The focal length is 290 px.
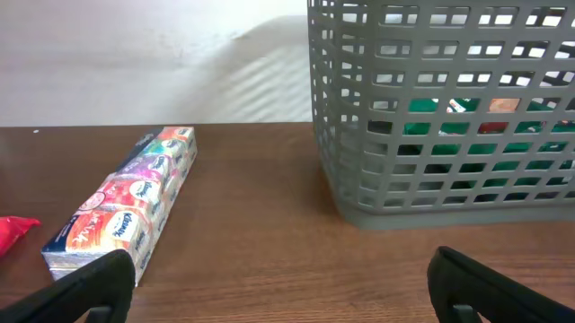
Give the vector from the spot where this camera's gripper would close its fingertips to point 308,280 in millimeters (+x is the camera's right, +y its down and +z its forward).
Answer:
(21, 84, 196)

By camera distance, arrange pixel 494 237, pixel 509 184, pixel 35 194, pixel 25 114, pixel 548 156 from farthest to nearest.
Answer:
pixel 25 114 → pixel 35 194 → pixel 494 237 → pixel 509 184 → pixel 548 156

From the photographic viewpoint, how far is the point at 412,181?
0.300 m

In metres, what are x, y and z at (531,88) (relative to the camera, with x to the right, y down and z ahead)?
(0.203, -0.062, 0.240)

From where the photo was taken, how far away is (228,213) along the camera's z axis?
37.3cm

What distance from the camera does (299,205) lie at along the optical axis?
39.2 centimetres

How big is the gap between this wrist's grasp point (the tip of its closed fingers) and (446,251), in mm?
50

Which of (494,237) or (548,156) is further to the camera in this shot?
(494,237)

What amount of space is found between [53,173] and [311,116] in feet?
1.526

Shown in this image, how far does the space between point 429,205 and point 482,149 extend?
82 mm

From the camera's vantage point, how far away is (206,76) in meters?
0.568

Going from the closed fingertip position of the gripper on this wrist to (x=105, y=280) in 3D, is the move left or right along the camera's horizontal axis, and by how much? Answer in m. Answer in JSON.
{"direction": "left", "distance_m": 0.049}

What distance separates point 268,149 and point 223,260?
25.0 cm

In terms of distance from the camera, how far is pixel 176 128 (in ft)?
1.506

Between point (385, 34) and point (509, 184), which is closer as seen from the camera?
point (385, 34)

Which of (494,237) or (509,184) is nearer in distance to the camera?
(509,184)

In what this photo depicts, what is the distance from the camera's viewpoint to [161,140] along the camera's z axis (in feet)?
1.370

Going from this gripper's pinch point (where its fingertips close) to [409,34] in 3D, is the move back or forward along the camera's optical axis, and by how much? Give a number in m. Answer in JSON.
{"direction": "forward", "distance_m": 0.114}

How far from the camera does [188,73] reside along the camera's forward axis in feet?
1.844

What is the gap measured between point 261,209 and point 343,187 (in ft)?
0.364

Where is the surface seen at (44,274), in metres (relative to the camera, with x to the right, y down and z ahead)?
(-0.243, 0.112, 0.287)

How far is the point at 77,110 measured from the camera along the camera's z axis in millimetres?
584

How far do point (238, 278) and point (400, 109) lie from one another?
0.221 m

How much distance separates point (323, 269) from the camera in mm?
302

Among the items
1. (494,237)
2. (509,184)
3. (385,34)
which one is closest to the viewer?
(385,34)

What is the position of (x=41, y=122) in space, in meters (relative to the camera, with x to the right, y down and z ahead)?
(-0.507, -0.082, 0.592)

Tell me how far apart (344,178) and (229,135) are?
30.4cm
